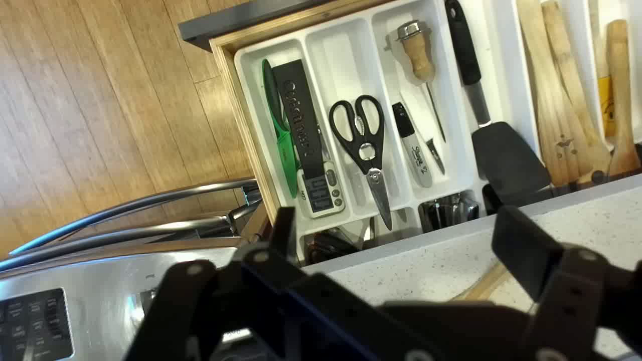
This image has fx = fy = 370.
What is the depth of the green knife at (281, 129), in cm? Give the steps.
True span ≈ 20.5 cm
Endpoints: (265, 59), (296, 194)
Apparent span = √((296 - 265)² + (194 - 59)²) = 139 px
Depth = focal length · true span / apparent span = 370 · 20.5 / 139 = 54.6 cm
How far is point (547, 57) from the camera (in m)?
0.518
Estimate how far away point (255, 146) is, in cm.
50.2
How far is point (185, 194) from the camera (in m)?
1.072
